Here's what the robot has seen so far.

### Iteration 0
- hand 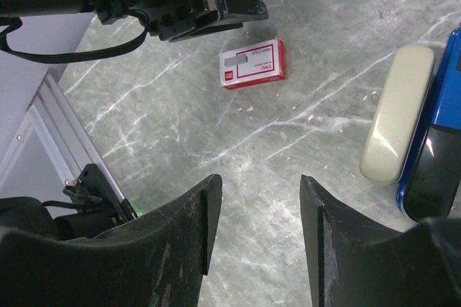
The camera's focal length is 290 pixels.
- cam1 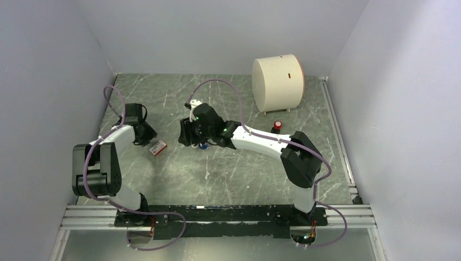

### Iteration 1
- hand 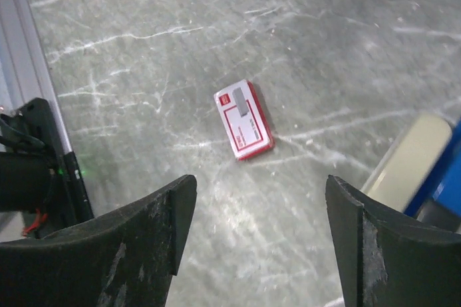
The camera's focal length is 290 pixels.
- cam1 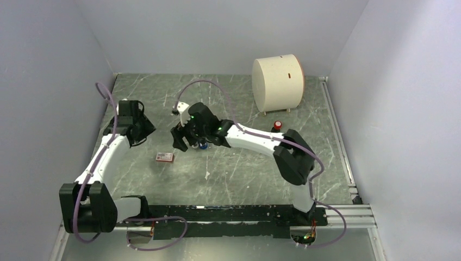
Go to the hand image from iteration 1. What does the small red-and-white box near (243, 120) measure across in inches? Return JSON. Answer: {"value_in": 1.8}
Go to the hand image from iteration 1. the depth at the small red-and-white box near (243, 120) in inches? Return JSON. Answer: {"value_in": 10.7}
